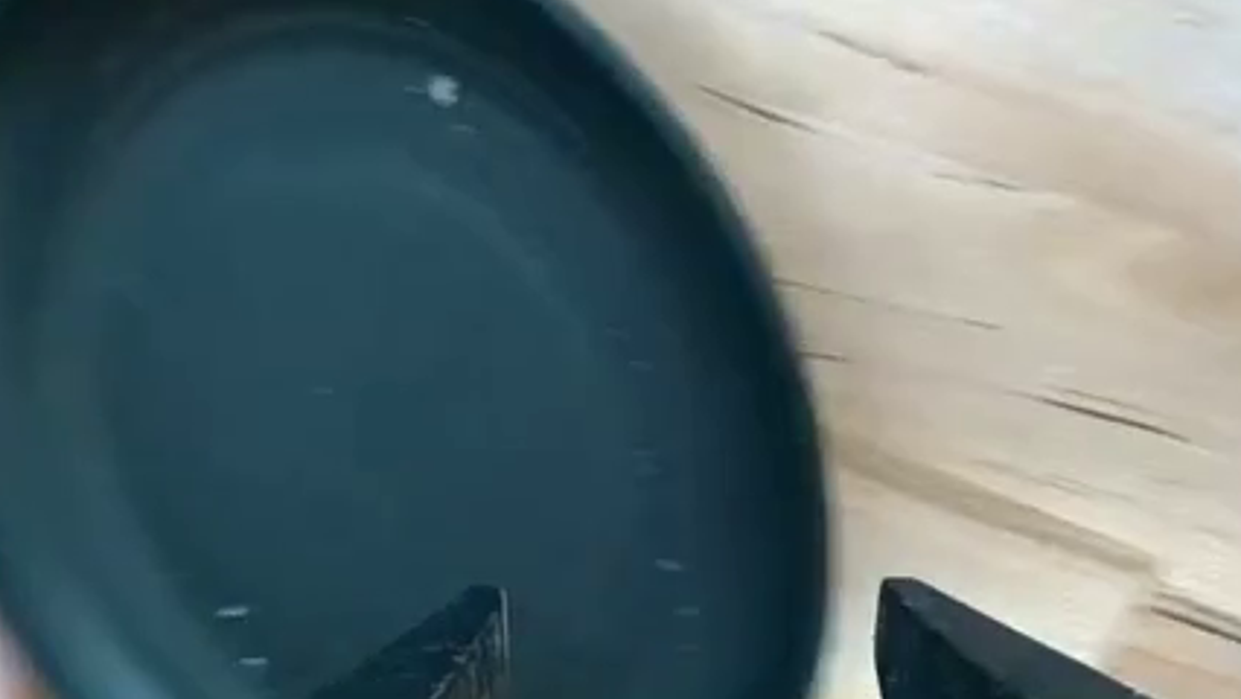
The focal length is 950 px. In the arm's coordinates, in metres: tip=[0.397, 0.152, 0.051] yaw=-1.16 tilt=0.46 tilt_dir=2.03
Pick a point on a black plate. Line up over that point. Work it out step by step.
Black plate: pixel (356, 356)
Where the gripper would land: (809, 481)
Gap right in the picture ≈ -0.086 m
Gap up in the picture ≈ 0.011 m
Picture right, in the arm's axes = (cos(yaw), sin(yaw)) = (cos(-1.16), sin(-1.16)) = (0.399, -0.917)
Picture up, in the arm's axes = (-sin(yaw), cos(yaw)) = (0.917, 0.399)
Move = gap right × picture right + gap up × picture up = -0.086 × (0.399, -0.917) + 0.011 × (0.917, 0.399) = (-0.024, 0.083) m
Target = tip + move = (0.397, 0.152) + (-0.024, 0.083) = (0.373, 0.235) m
Length of the move = √((-0.024)² + 0.083²) = 0.086 m
Already lined up (within 0.02 m)? 0.086 ≥ 0.02, so no
